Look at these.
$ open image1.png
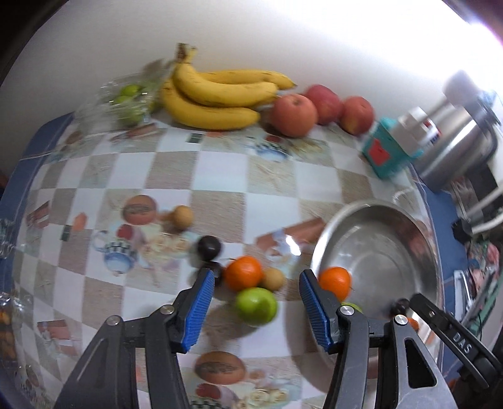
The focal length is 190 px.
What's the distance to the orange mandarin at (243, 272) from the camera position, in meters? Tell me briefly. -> Depth: 0.164m.
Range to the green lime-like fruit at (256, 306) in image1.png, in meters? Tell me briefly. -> It's 0.140m away.
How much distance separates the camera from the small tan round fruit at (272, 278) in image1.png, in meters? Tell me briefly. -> Roughly 0.176m from the viewpoint.
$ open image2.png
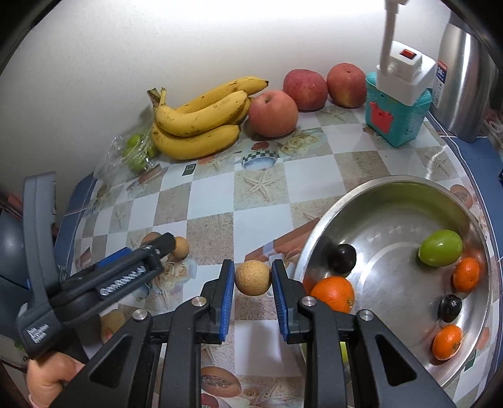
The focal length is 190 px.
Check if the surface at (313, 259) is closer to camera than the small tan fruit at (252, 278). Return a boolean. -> False
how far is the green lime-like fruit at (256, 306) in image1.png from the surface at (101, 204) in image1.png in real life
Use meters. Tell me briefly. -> Somewhere around 0.237m.
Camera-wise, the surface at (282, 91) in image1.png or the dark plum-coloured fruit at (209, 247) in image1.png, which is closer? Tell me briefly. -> the dark plum-coloured fruit at (209, 247) in image1.png
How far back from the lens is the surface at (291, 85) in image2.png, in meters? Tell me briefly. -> It's 0.247m away.
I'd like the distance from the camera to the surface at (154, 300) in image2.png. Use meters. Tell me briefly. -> It's 0.211m away.
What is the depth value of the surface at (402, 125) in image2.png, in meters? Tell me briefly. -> The camera is 0.163m from the surface at (402, 125) in image2.png.
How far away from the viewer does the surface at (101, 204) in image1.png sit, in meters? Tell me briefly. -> Roughly 0.202m.
